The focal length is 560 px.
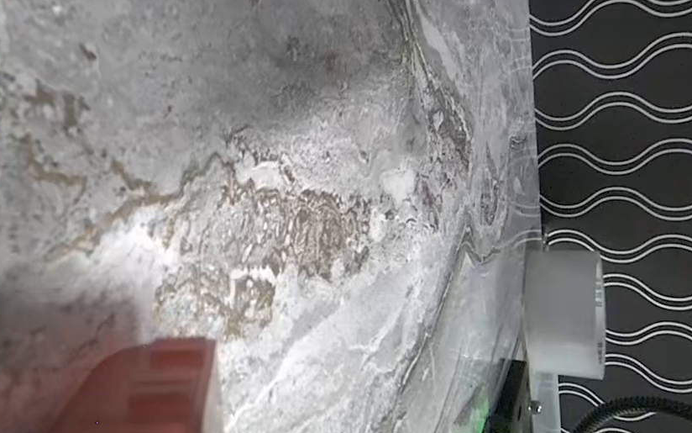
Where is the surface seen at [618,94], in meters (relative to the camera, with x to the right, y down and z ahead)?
(0.223, -0.100, 0.590)

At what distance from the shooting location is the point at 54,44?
0.288 ft

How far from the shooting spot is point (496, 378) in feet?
1.39

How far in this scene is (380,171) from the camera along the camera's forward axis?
9.11 inches

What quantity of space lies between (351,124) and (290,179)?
0.158 feet

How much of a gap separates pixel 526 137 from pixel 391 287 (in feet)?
1.06

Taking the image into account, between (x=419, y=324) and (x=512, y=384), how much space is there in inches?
8.06

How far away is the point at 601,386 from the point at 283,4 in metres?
0.63

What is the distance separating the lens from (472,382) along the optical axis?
1.197 feet

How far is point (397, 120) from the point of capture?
249 mm

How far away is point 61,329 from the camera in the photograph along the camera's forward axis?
3.50 inches

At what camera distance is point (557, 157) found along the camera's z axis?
0.63m

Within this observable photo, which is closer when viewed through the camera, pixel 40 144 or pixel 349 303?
pixel 40 144

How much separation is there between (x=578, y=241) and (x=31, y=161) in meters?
0.62

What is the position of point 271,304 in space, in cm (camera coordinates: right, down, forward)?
(-2.1, 2.2, 15.6)

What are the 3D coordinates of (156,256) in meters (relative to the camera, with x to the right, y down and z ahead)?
(-0.040, 0.008, 0.112)

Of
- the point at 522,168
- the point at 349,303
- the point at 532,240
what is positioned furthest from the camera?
the point at 532,240

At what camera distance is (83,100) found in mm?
94

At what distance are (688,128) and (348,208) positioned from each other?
0.47m

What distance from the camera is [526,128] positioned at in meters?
0.53

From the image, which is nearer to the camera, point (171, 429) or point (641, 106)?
point (171, 429)

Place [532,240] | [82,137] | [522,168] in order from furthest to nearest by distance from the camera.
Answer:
[532,240] > [522,168] > [82,137]

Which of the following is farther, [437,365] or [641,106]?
[641,106]
